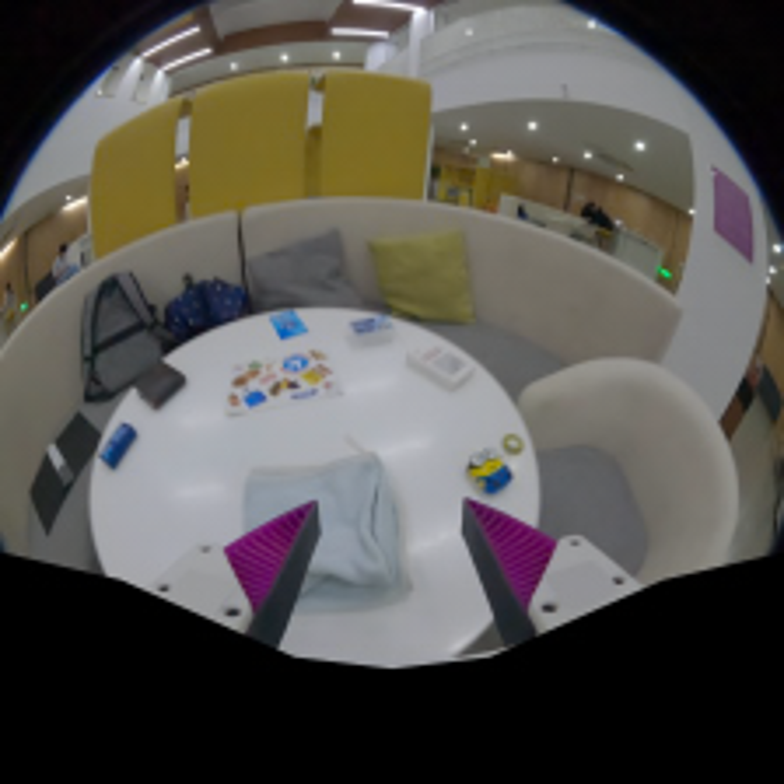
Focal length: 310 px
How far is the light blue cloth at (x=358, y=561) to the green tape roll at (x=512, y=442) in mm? 319mm
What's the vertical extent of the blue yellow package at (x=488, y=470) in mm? 28mm
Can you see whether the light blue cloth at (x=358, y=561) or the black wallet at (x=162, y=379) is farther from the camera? the black wallet
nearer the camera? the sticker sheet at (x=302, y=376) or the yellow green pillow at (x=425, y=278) the sticker sheet
